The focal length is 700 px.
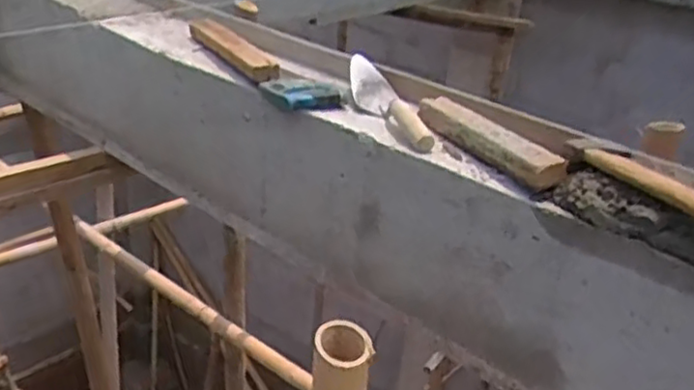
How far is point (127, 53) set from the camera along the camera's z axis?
1.532 meters

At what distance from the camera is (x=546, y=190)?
38.83 inches

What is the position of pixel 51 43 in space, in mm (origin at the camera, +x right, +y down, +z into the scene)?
(-741, -380, 1746)

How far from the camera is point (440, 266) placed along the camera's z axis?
3.723 feet

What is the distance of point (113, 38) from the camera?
5.102 ft

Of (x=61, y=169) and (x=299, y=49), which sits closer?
(x=299, y=49)

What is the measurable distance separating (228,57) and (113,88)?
395 millimetres

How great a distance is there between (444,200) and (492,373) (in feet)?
0.971

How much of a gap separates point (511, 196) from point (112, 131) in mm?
1050

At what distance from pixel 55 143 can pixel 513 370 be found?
1.645 meters

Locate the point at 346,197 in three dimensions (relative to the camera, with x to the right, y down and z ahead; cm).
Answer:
(-0.1, 0.4, 124.6)

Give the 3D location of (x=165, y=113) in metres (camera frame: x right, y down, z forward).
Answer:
(-0.390, -0.176, 1.499)

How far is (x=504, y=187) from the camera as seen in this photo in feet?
3.362

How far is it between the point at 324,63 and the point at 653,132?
70.1 centimetres

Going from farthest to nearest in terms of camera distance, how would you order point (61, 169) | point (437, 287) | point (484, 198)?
point (61, 169) → point (437, 287) → point (484, 198)

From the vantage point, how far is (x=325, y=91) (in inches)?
49.41

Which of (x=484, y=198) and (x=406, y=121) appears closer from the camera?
(x=484, y=198)

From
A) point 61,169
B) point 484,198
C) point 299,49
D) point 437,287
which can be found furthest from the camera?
point 61,169

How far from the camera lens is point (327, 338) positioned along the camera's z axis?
0.770 metres

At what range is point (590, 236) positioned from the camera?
0.944 metres

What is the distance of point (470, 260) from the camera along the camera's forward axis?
1.089m

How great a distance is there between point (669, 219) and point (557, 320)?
0.221m

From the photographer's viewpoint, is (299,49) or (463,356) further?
(299,49)
